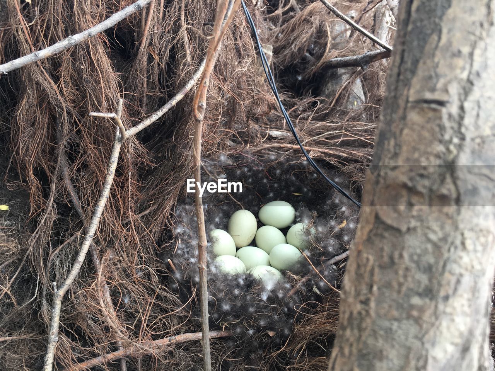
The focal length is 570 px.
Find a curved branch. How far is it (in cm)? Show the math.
Pixel: (358, 60)
Endpoints: (323, 65), (391, 53)
Apparent size = √((391 − 323)² + (65 − 53)²) = 69 px
True size ≈ 12.2 cm
Distance = focal length × true size ÷ apparent size = 570 × 12.2 ÷ 69 = 100.8 cm
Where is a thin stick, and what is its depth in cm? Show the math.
Pixel: (169, 103)
Endpoints: (129, 136), (205, 61)
Apparent size = √((205 − 129)² + (136 − 61)²) = 107 px
True size ≈ 14.7 cm
Distance = focal length × true size ÷ apparent size = 570 × 14.7 ÷ 107 = 78.3 cm
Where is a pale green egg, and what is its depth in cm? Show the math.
Pixel: (242, 227)
Endpoints: (241, 247), (243, 210)
Apparent size = √((243 − 241)² + (247 − 210)²) = 37 px
True size ≈ 6.0 cm
Distance = focal length × true size ÷ apparent size = 570 × 6.0 ÷ 37 = 92.4 cm
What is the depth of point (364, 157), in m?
0.933
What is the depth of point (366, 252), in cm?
48.7
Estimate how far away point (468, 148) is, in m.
0.464
